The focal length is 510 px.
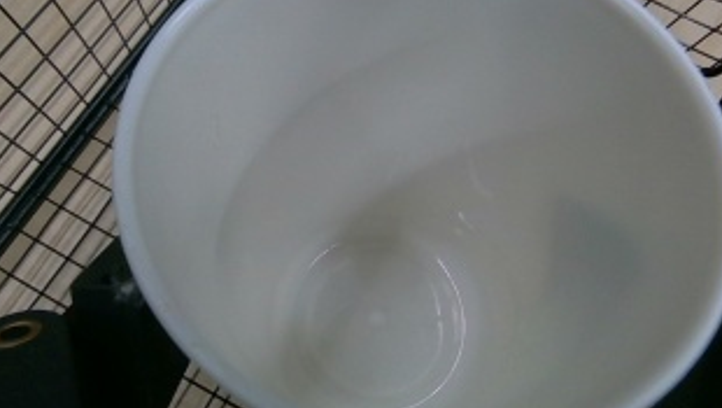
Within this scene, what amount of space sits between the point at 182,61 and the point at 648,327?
0.06 metres

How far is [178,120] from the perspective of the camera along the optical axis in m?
0.06

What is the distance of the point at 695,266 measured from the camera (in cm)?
5.4

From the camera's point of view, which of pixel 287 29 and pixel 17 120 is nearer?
pixel 287 29

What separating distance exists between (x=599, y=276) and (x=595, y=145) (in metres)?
0.02

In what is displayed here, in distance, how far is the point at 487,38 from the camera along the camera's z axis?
2.83 inches

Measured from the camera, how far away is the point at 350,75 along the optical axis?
0.08 metres

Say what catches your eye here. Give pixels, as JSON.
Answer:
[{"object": "empty cup", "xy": [434, 194]}]

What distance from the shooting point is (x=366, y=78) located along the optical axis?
3.20 inches

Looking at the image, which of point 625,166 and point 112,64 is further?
point 112,64

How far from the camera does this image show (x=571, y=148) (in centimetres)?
7.4

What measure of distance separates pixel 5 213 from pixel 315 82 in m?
0.15

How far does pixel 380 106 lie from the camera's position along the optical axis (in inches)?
3.44

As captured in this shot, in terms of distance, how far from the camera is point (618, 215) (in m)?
0.07

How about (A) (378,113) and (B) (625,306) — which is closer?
(B) (625,306)

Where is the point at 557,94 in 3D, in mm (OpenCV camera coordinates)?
(28, -15, 71)

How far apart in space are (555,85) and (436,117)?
0.02 metres

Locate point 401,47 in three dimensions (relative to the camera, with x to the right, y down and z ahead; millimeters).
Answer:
(6, -24, 77)
